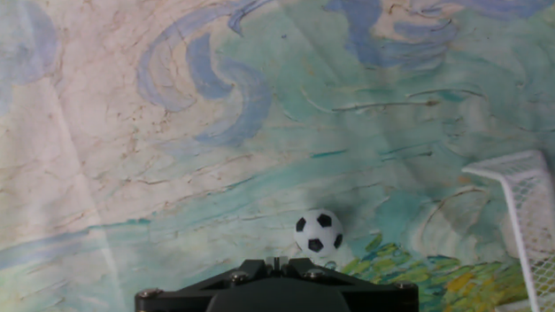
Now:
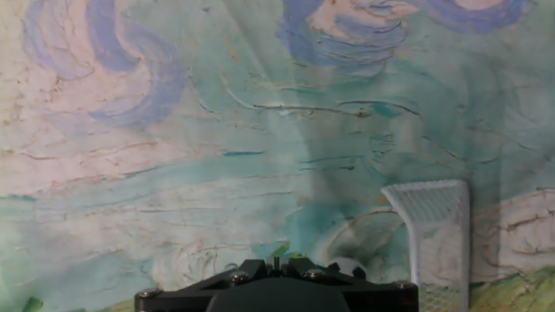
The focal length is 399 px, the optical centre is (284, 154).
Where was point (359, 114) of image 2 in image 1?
[429, 103]
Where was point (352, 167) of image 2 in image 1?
[431, 153]
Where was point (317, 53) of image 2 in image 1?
[382, 56]
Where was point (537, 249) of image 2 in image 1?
out of view
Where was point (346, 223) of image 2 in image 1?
[434, 207]
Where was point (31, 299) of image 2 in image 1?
out of view
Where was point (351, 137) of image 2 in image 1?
[425, 125]
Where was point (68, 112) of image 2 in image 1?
[176, 138]
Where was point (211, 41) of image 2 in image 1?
[290, 61]
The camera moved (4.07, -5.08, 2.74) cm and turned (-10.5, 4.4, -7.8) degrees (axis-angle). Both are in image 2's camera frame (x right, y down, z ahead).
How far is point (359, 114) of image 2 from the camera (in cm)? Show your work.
Match in image 1: (429, 103)
Lens distortion: small
Without the rotation = (429, 103) rotated by (10.5, -4.4, 7.8) degrees = (410, 47)
Shift in y = 47 - 114 = -67 px
Pixels from centre = 47 - 154 = -107 px
Depth = (focal length * move down - pixels from centre * move ahead) / shift = (399 * (-5.08) - (-107) * 2.74) / (-67) = (-2026.92 - (-293.18)) / (-67) = -1733.74 / (-67) = 25.9 cm
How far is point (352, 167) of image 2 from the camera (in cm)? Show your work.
Match in image 1: (431, 153)
Lens distortion: small
Without the rotation = (431, 153) rotated by (10.5, -4.4, 7.8) degrees = (402, 98)
Shift in y = 98 - 167 = -69 px
Pixels from centre = 98 - 154 = -56 px
Depth = (focal length * move down - pixels from centre * move ahead) / shift = (399 * (-5.08) - (-56) * 2.74) / (-69) = (-2026.92 - (-153.44)) / (-69) = -1873.48 / (-69) = 27.2 cm
